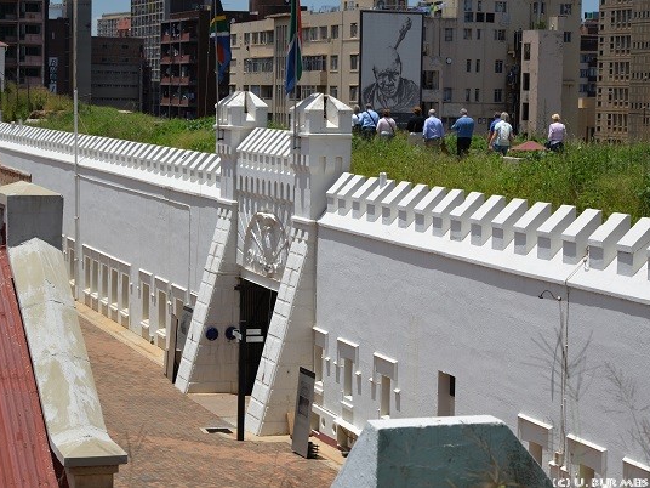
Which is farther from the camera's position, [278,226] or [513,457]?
[278,226]

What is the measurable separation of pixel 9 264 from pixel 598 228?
708cm

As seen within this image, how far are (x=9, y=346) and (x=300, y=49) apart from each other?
1389 centimetres

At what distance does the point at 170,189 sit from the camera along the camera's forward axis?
116 ft

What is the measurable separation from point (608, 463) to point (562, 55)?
60.6 m

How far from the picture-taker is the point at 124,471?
66.6 ft

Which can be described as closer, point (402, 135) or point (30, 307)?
point (30, 307)

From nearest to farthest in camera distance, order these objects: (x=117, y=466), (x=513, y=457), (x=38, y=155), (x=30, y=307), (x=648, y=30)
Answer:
1. (x=513, y=457)
2. (x=117, y=466)
3. (x=30, y=307)
4. (x=38, y=155)
5. (x=648, y=30)

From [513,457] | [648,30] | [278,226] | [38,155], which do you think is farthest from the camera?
[648,30]

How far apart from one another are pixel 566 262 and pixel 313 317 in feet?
29.0

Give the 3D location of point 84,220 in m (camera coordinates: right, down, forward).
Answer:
(-6.97, -0.68, 43.43)

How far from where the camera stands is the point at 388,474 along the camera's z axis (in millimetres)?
8840

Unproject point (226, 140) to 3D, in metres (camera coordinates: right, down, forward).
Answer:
(-2.05, -2.15, 31.07)

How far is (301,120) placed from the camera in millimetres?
27216

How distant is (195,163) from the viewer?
33690 mm

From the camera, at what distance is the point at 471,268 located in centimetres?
2123

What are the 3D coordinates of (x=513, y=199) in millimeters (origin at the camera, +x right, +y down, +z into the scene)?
(2600, -610, 20747)

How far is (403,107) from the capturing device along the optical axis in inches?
2994

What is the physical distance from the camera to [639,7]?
5631cm

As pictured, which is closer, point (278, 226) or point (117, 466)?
point (117, 466)

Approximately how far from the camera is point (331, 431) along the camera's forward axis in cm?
2592

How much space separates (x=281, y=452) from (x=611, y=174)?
717cm

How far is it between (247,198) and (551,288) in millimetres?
12048
